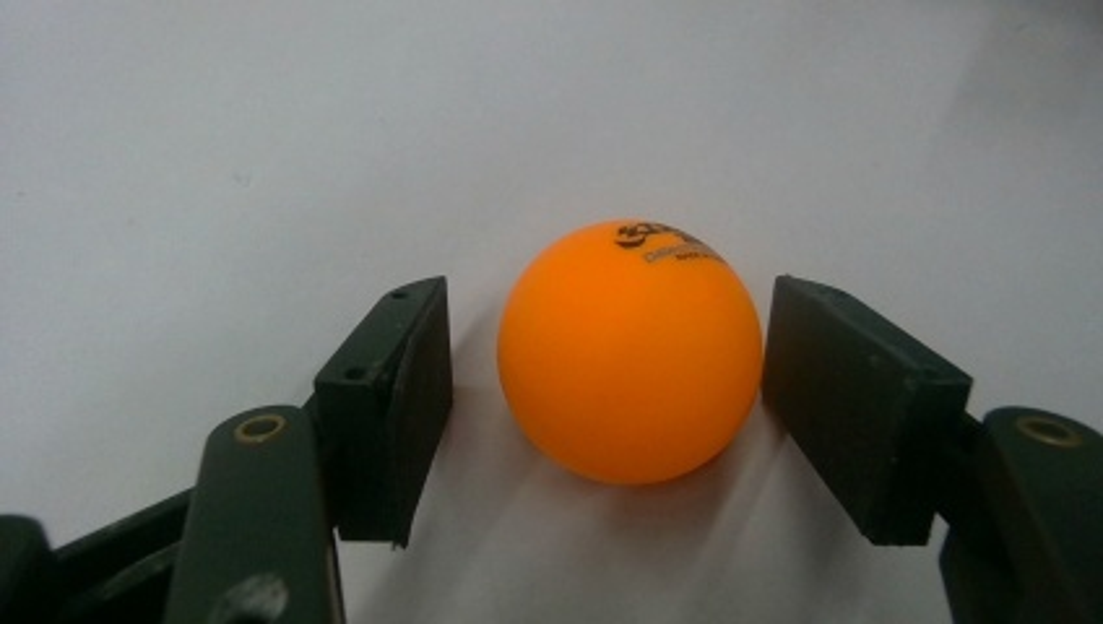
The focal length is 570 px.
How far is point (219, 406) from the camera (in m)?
0.106
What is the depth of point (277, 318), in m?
0.114
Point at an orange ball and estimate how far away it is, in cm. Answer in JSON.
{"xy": [630, 352], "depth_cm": 7.1}
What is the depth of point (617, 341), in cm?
7.2
